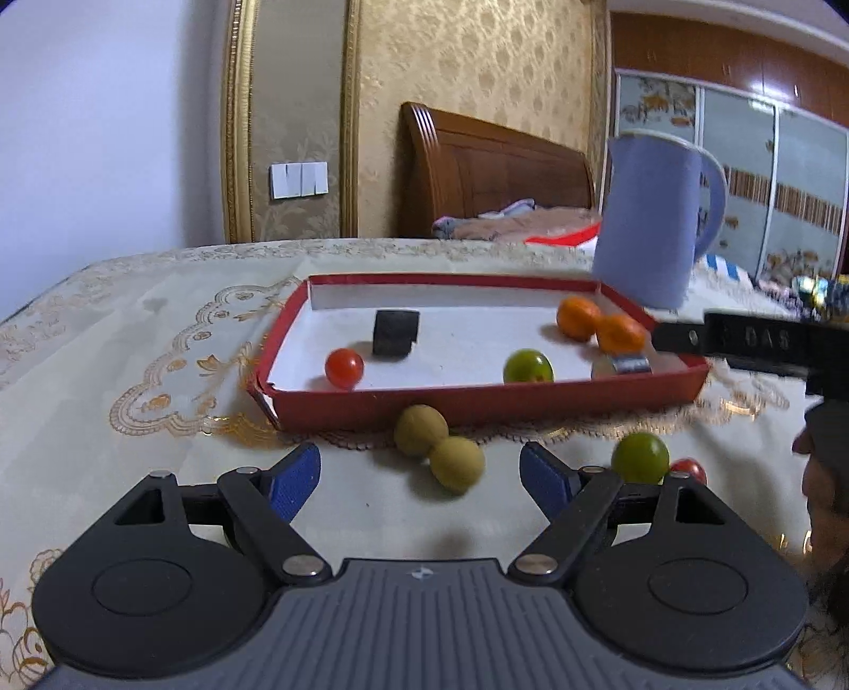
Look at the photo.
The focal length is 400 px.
Question: In the image, does the wooden headboard located at column 473, row 166 appear up or down from the green fruit located at column 641, row 456?
Answer: Up.

Question: Relative to the green fruit located at column 641, row 456, which way is the red tray located at column 476, row 319 in the photo: right or left?
Answer: Left.

Question: Would a finger opening of 5 centimetres be wide enough for the tan fruit located at column 419, row 427? True or false?
Answer: True.

Question: The tan fruit located at column 419, row 427 won't move. To reach it, does the red tray located at column 476, row 319 go up or down in the image?
Answer: Down.

Question: Hey, how would you shift the green fruit located at column 641, row 456 so it ends up where the tomato located at column 343, row 365 is? Use the camera's left/right, up/down and forward/back.
Answer: Left: 16.3 centimetres, then up: 4.5 centimetres, then forward: 7.4 centimetres.

Question: If the green fruit located at column 641, row 456 were pushed to the red tray located at column 476, row 319, would it move closer to the viewer or farther from the viewer?
Answer: Farther.

Question: If the robot picked up the red tray located at column 476, row 319 and carried it to the wooden headboard located at column 473, row 166, would that object end up farther from the camera or closer to it than where it started?
Answer: Farther.

Question: The wooden headboard located at column 473, row 166 doesn't move. Which way, right or left, does the tomato located at column 343, row 365 need to travel in the image to reach it?
Answer: Right.

